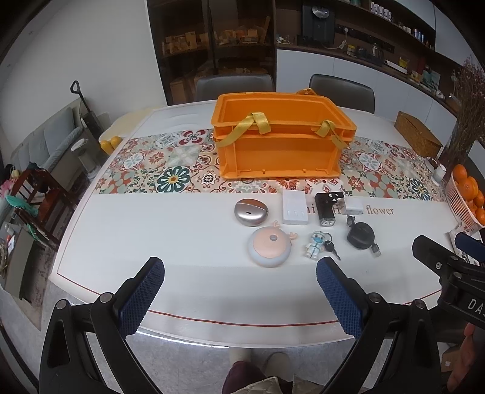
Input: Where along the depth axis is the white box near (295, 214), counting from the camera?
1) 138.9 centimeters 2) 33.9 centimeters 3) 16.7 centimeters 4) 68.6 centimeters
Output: 2) 33.9 centimeters
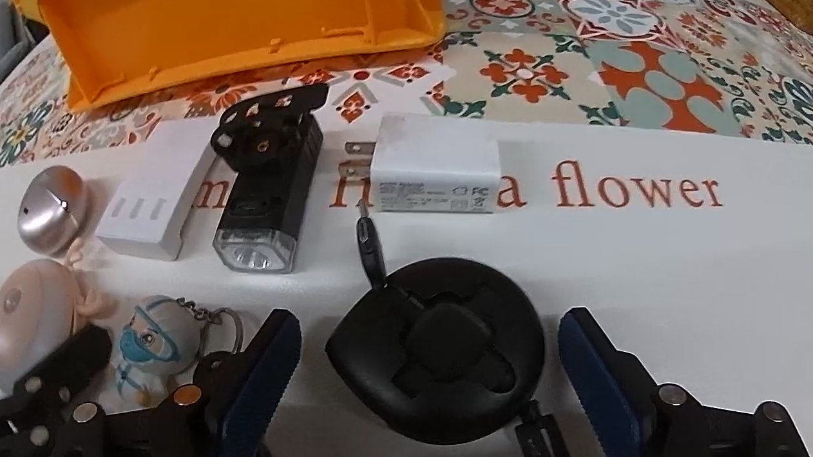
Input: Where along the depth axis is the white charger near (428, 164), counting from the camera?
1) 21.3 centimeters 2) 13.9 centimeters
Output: 2) 13.9 centimeters
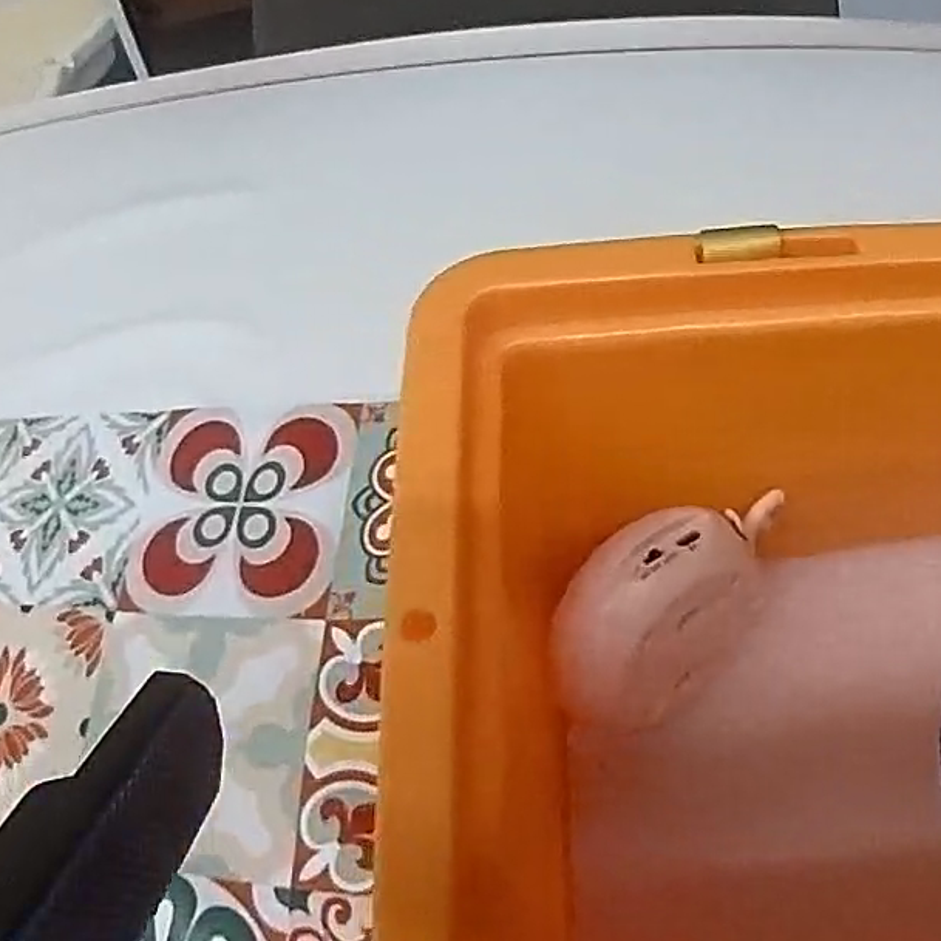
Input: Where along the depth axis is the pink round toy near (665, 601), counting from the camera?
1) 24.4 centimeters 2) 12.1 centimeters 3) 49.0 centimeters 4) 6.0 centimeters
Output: 1) 24.4 centimeters
